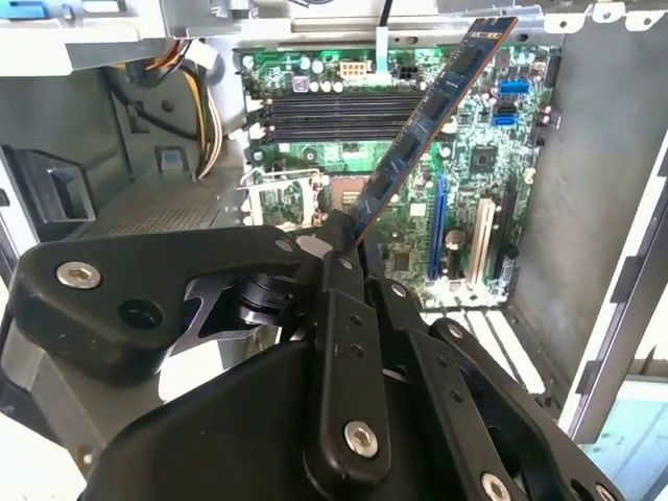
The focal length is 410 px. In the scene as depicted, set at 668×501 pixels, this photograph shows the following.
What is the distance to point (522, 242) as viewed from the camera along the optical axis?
388 millimetres

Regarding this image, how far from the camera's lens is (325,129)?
0.330 m

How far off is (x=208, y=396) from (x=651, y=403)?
23.11 inches

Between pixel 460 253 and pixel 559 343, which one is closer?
pixel 559 343

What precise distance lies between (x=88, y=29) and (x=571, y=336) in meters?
0.357

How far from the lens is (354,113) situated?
0.323 meters

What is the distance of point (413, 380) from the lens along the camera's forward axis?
8.7cm

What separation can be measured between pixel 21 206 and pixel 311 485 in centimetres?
21.6

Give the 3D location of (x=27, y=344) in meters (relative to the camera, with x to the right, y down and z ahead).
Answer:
(-0.049, 0.015, 0.066)

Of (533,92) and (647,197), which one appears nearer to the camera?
(647,197)

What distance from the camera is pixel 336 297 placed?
0.323 ft

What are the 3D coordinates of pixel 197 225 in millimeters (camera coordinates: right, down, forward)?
(-84, -15, 256)

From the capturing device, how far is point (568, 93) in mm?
305

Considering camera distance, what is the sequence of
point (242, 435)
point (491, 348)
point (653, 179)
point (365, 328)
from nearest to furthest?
1. point (242, 435)
2. point (365, 328)
3. point (653, 179)
4. point (491, 348)

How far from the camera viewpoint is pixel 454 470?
0.212 feet

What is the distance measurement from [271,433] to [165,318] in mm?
26

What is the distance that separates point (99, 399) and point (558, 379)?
1.165 ft

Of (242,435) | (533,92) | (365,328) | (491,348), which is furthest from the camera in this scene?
(491,348)

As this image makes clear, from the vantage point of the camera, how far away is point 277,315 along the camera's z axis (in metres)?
0.109

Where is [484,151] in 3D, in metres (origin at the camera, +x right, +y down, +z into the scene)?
(0.127, -0.082, 0.345)

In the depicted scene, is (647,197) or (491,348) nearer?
(647,197)

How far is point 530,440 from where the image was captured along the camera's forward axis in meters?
0.085

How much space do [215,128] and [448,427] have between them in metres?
0.312
